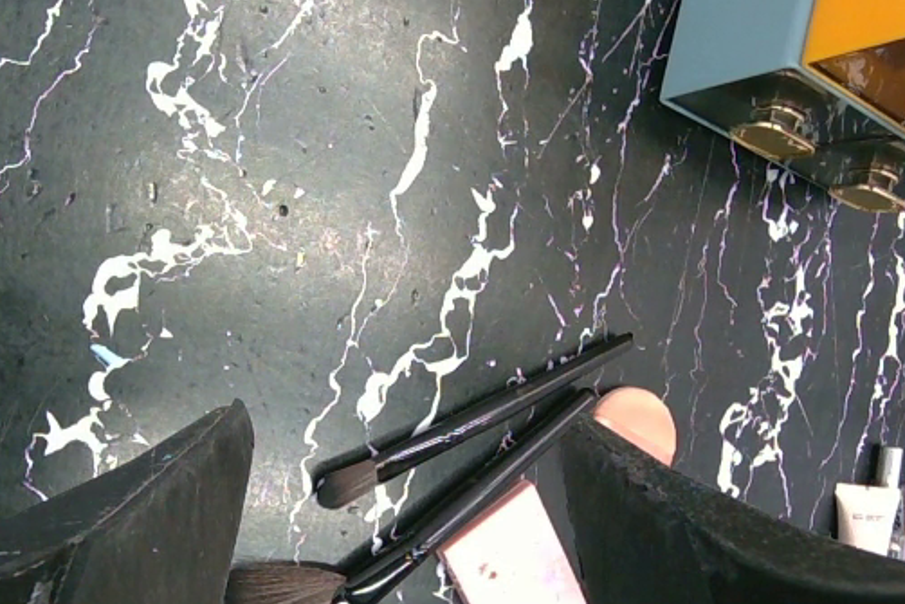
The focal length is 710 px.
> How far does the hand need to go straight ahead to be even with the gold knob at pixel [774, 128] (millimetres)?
189 millimetres
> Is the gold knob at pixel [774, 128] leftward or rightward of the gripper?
Right
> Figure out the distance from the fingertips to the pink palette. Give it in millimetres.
192 millimetres
